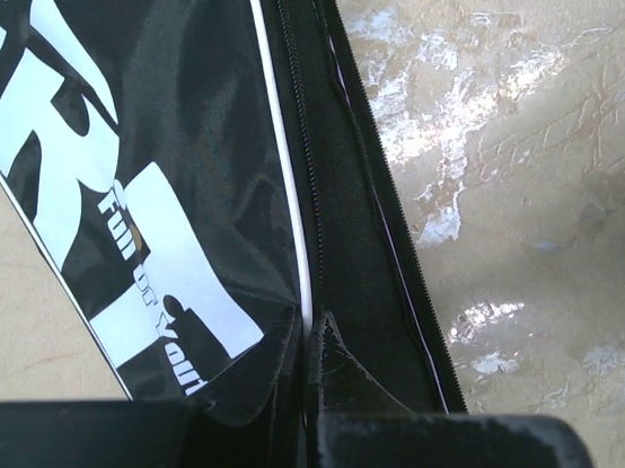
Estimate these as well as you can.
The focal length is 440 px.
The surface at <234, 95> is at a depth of 16 cm.
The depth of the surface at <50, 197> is 23 cm.
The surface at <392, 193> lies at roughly 21 cm from the camera.
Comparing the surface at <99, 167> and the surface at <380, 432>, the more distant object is the surface at <99, 167>.
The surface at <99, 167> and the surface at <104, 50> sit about 5 cm from each other.
